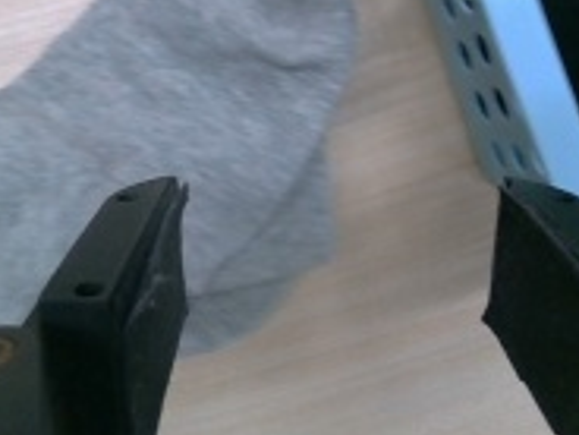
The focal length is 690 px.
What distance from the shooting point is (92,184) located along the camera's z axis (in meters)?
0.207

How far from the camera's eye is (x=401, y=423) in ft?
0.758

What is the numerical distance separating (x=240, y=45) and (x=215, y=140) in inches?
1.17

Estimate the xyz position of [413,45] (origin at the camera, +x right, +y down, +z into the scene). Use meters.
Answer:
(0.040, -0.055, 0.217)

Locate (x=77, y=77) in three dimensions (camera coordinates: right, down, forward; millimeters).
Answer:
(-63, -42, 201)

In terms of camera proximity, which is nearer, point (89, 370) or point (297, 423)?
point (89, 370)

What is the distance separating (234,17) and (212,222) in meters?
0.062

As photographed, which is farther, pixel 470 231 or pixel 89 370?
pixel 470 231

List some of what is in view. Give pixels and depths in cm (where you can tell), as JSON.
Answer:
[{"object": "light-blue basket", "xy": [517, 11], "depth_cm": 13.4}, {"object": "grey sock", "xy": [143, 171]}]

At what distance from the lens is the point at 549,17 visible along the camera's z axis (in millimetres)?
211

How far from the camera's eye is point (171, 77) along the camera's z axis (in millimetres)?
206

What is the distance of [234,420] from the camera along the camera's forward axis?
22.5 cm

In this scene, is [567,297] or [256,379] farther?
[256,379]

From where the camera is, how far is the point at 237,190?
20.9cm

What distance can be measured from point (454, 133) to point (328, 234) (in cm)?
5.3

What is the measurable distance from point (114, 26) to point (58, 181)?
0.162ft

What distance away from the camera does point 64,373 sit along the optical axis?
0.074 m

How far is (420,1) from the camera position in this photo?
215mm
